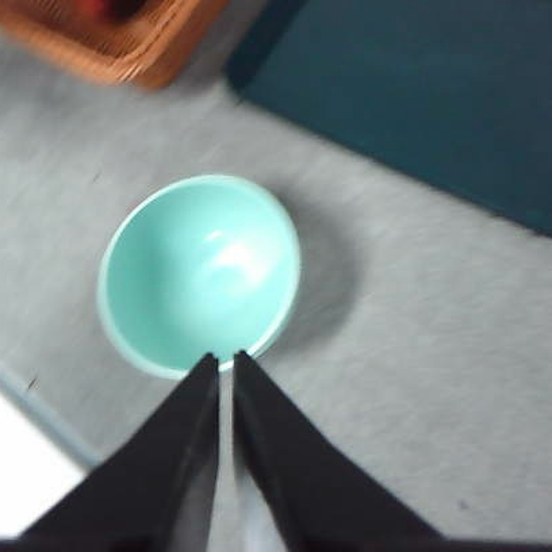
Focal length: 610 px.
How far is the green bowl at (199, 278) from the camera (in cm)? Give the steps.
Actual size ≈ 12.7 cm
Edges: (97, 293), (300, 257)
Size in pixels = sqrt((300 - 97)^2 + (293 - 257)^2) = 206 px
Depth = focal length * actual size / size in pixels = 610 * 12.7 / 206 = 37.6 cm
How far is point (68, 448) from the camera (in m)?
0.389
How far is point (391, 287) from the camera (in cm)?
35.8
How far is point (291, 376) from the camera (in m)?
0.358
